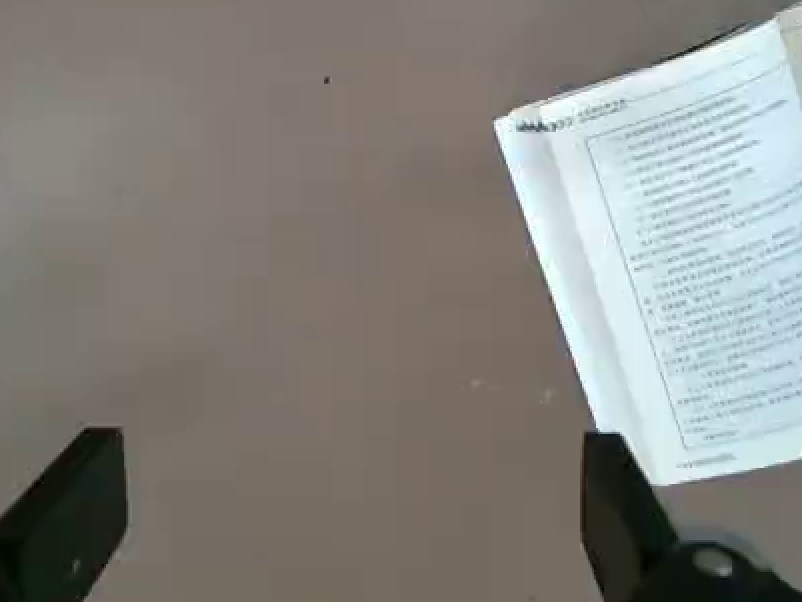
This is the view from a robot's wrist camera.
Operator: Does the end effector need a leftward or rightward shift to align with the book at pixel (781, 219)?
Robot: right
